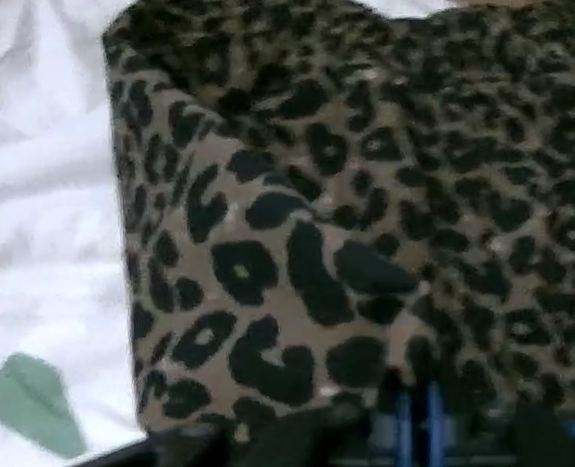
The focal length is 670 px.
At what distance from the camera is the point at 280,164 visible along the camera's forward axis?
0.346 m

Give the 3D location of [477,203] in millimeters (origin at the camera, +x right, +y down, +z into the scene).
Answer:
(101, -16, 345)

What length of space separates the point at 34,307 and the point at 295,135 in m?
0.163

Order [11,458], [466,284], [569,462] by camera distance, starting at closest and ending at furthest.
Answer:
[569,462] → [11,458] → [466,284]

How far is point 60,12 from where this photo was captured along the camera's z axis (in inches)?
14.22

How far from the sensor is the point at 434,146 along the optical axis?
35.5 cm

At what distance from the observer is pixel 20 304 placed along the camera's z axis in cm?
28.8

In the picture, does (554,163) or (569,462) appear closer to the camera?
(569,462)

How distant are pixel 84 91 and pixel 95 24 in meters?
0.053

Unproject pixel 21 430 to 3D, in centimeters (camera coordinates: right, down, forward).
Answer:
(-11.5, 8.1, 25.7)

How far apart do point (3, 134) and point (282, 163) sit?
5.91 inches

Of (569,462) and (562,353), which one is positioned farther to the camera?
(562,353)

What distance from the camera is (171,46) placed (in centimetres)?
35.9

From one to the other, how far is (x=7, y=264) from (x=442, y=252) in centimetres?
21.5

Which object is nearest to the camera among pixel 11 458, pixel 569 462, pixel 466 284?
pixel 569 462

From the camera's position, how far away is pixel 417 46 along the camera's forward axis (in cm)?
38.1

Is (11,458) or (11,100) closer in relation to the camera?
(11,458)

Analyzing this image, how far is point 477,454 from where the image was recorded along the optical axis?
0.098 meters

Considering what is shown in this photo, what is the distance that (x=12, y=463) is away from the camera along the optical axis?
9.80 inches

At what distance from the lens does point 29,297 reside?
0.291 metres

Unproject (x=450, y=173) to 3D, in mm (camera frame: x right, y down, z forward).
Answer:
(88, -33, 351)

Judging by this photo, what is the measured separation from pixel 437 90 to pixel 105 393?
247 mm

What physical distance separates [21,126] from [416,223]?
210 millimetres
